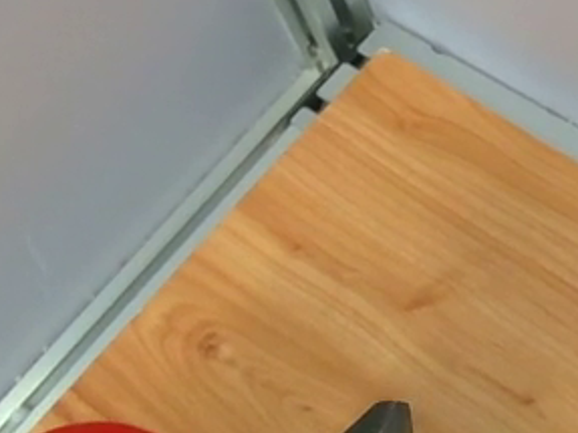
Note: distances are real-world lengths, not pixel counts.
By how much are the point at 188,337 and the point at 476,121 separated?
15.0 centimetres

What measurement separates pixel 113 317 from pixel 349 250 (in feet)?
0.437

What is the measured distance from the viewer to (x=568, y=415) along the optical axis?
0.301 meters

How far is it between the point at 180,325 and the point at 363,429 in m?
0.250

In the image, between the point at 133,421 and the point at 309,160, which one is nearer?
the point at 133,421

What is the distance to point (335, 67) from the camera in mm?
445

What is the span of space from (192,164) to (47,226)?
0.074 meters

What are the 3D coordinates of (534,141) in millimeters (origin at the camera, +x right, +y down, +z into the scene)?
(102, -32, 360)

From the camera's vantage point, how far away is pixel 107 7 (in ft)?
1.237

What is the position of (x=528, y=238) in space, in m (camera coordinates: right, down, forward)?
(0.095, 0.008, 0.340)

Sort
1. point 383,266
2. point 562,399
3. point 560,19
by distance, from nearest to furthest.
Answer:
point 562,399 < point 560,19 < point 383,266

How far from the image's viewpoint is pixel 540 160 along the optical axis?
1.164 ft

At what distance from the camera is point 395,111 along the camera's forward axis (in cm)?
39.1

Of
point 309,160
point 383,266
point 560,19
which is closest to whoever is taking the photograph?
point 560,19

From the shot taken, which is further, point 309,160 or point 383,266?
point 309,160

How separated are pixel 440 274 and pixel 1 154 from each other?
176mm

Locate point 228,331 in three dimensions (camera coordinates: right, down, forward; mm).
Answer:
(-23, 47, 366)

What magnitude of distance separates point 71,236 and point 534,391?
0.222 metres

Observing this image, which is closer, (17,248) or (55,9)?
(55,9)

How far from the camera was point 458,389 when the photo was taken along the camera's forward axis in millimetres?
321

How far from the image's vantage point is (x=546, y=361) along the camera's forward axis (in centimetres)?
31.4

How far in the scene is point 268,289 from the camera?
36.9cm

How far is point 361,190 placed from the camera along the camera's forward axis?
1.239 feet
